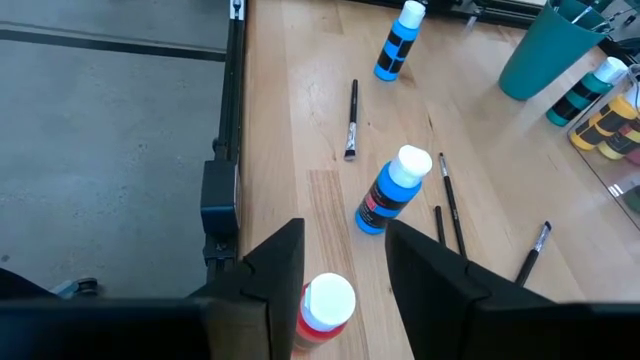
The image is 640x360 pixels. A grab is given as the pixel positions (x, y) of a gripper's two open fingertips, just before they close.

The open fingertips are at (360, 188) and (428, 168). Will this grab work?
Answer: Yes

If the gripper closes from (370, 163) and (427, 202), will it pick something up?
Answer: Yes

